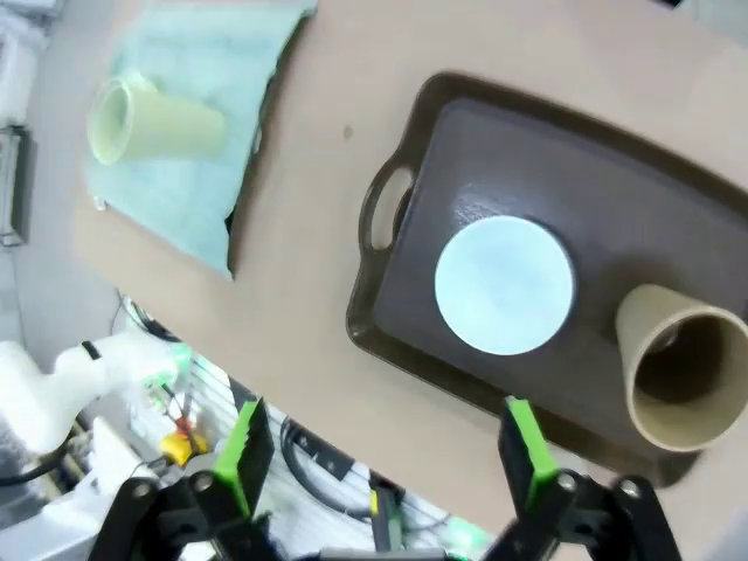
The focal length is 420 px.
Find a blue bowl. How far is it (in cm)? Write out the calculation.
Pixel: (504, 284)
Opposite edges: (504, 215), (504, 354)
Apparent span = 354 − 215 = 139 px
Actual span ≈ 11.4 cm
Depth = focal length × actual span / apparent span = 420 × 11.4 / 139 = 34.4 cm
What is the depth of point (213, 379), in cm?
79.3
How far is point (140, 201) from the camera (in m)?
0.571
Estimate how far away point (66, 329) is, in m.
2.553
